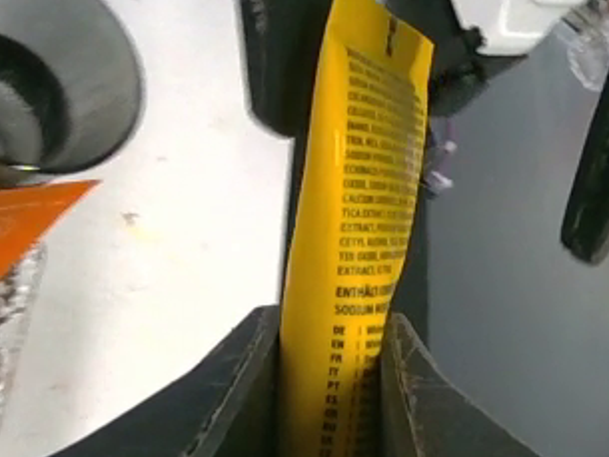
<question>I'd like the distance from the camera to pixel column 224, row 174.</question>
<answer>As far as I can tell, pixel column 224, row 174 is 19.7 in from the camera.</answer>
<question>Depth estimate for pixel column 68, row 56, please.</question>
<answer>The camera sees pixel column 68, row 56 at a depth of 12.6 in.</answer>
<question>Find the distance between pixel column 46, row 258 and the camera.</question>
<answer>The distance between the lens and pixel column 46, row 258 is 16.0 in.</answer>
